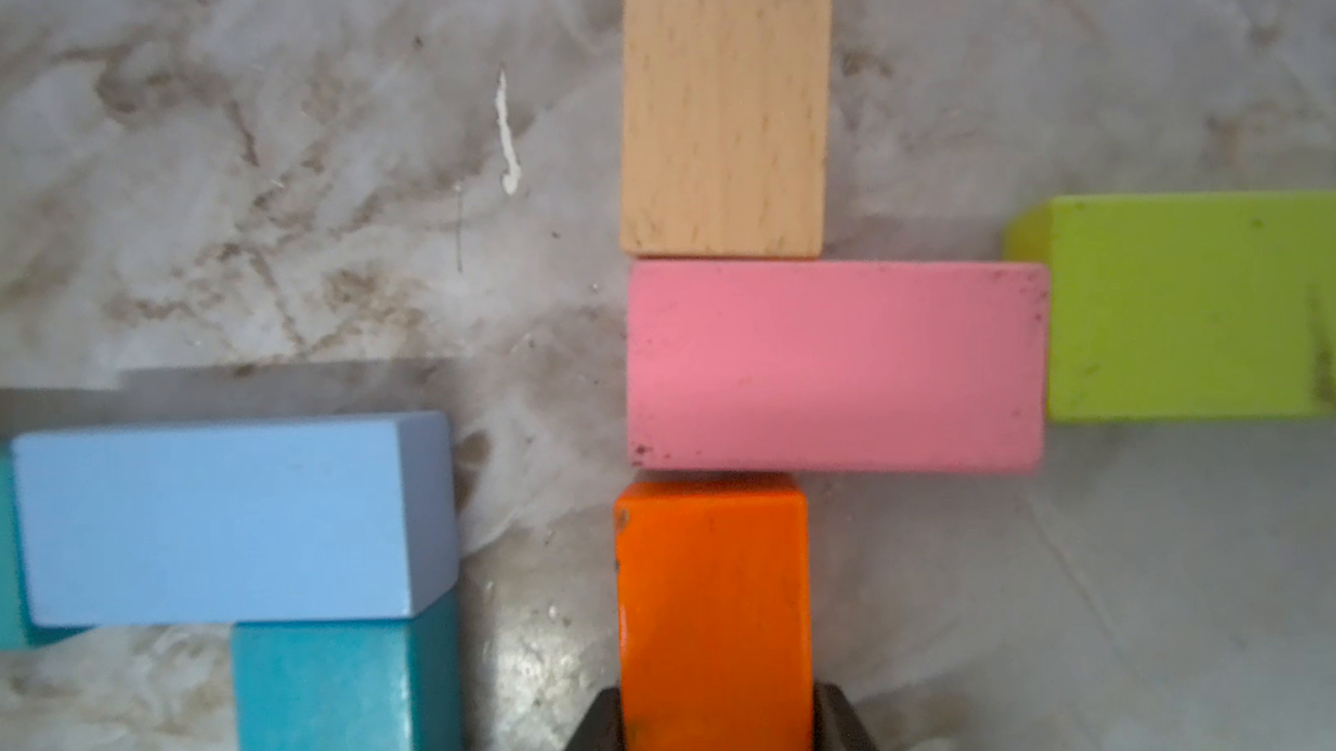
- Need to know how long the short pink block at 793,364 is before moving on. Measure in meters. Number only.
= 0.06
